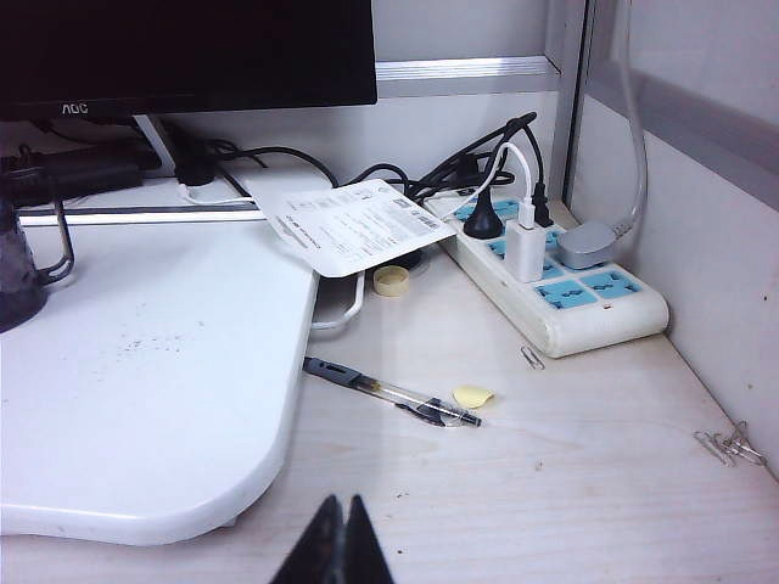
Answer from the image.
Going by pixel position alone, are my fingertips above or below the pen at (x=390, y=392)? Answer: below
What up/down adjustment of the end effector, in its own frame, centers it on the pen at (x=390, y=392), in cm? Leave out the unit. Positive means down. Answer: 16.9
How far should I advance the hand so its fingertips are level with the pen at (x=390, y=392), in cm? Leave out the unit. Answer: 21.7
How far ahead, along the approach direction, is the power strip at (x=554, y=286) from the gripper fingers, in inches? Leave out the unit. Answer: 11.8
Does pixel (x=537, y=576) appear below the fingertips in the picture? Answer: yes
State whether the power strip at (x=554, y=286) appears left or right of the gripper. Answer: right
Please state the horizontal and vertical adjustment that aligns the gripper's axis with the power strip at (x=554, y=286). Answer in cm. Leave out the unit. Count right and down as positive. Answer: [12.2, 13.5]
